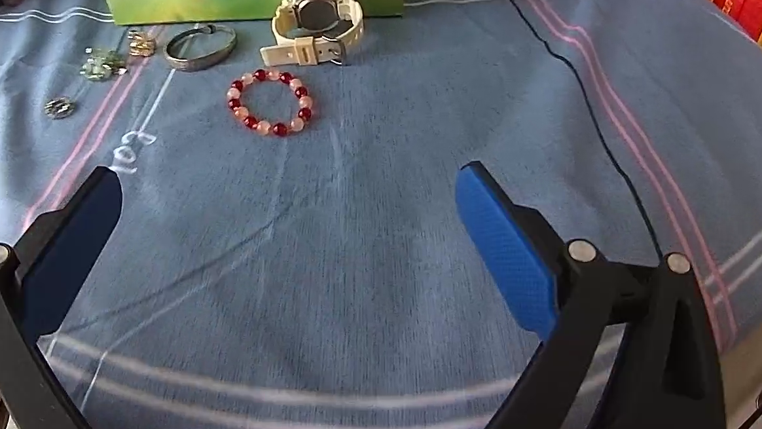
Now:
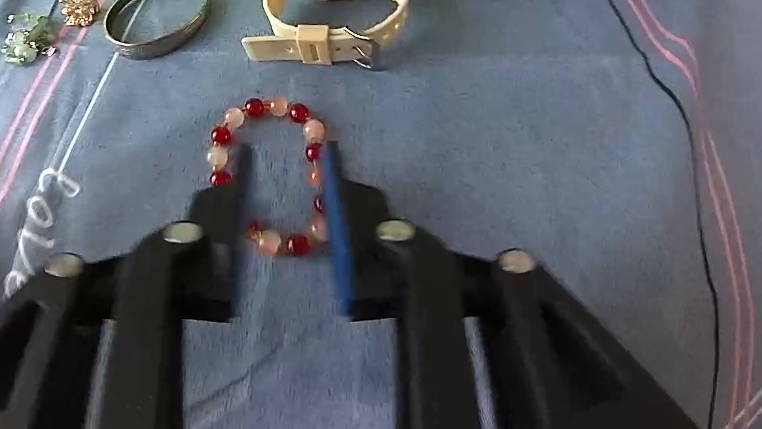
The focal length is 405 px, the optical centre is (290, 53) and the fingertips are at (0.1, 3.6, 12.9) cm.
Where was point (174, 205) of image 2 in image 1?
[220, 141]
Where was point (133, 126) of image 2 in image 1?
[190, 104]
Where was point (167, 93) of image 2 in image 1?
[212, 86]
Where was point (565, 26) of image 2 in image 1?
[482, 32]
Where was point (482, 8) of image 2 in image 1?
[419, 28]
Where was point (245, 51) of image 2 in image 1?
[263, 58]
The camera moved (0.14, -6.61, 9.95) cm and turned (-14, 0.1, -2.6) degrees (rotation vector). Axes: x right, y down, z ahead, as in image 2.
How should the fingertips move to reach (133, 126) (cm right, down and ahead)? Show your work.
Same point in image 1: (190, 104)
Lens distortion: small
Without the rotation = (190, 104) rotated by (14, -0.1, 2.6) degrees = (189, 0)
Shift in y = 0 − 126 = -126 px
Pixels from centre = 0 − 53 = -53 px
Depth = (focal length × move down − pixels from centre × move ahead) / shift = (405 × (-6.61) − (-53) × 9.95) / (-126) = (-2677.05 − (-527.35)) / (-126) = -2149.7 / (-126) = 17.1 cm
Right of the camera ≈ -7.1 cm
Down from the camera ≈ 3.3 cm
From the fingertips = (right, down, depth) − fingertips = (-7.1, 3.3, 17.1) − (0.1, 3.6, 12.9) = (-7.2, -0.3, 4.2) cm
If I closed now, would that point be between the fingertips? no
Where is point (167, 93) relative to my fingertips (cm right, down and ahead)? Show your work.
Same point in image 1: (212, 86)
Lens distortion: small
Without the rotation = (212, 86) rotated by (14, -0.1, 2.6) degrees = (211, -17)
Shift in y = -17 − 93 = -110 px
Pixels from centre = -17 − 53 = -70 px
Depth = (focal length × move down − pixels from centre × move ahead) / shift = (405 × (-6.61) − (-70) × 9.95) / (-110) = (-2677.05 − (-696.5)) / (-110) = -1980.55 / (-110) = 18.0 cm
Right of the camera ≈ -5.7 cm
Down from the camera ≈ 1.8 cm
From the fingertips = (right, down, depth) − fingertips = (-5.7, 1.8, 18.0) − (0.1, 3.6, 12.9) = (-5.8, -1.8, 5.1) cm
If I closed now, would that point be between the fingertips? no
